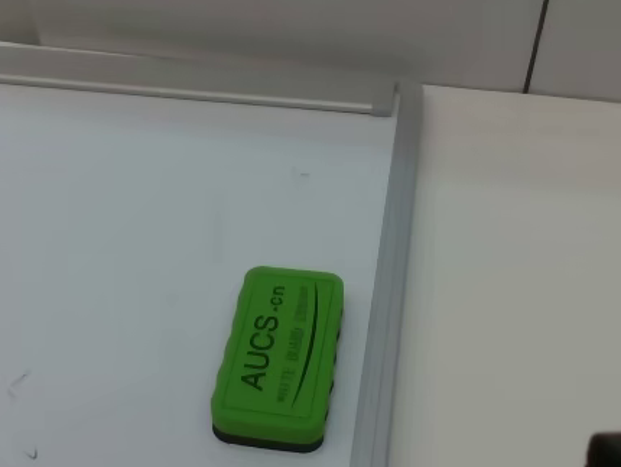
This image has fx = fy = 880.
**Question:** What's the z-distance of the surface at column 368, row 336 from the camera?
**Answer:** It's roughly 47.9 cm from the lens.

**Question:** Give the depth of the surface at column 338, row 99 relative to the camera.
**Answer:** Its depth is about 62.4 cm.

**Question:** Is the separation between the surface at column 491, row 457 and the camera under 59 cm?
**Answer:** Yep.

